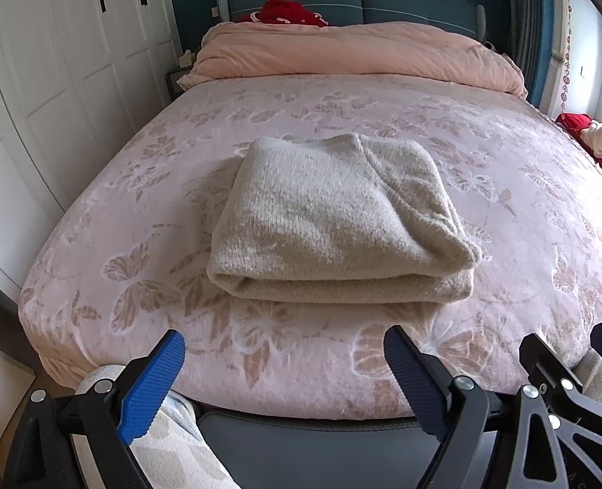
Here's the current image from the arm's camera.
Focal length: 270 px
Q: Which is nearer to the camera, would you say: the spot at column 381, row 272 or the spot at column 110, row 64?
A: The spot at column 381, row 272
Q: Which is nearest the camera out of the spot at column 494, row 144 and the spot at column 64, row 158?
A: The spot at column 494, row 144
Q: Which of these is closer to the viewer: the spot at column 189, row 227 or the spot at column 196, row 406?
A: The spot at column 196, row 406
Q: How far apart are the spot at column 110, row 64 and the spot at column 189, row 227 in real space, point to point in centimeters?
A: 136.6 centimetres
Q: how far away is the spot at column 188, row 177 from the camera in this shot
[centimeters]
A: 38.3 centimetres
